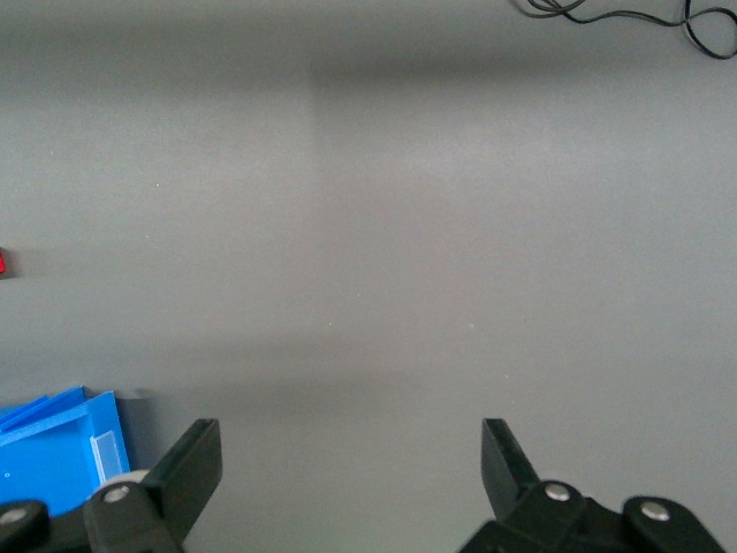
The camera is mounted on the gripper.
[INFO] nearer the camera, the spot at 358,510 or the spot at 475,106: the spot at 475,106
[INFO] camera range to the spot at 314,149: 574 millimeters
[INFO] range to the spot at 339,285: 601 millimeters
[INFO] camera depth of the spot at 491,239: 583 millimeters
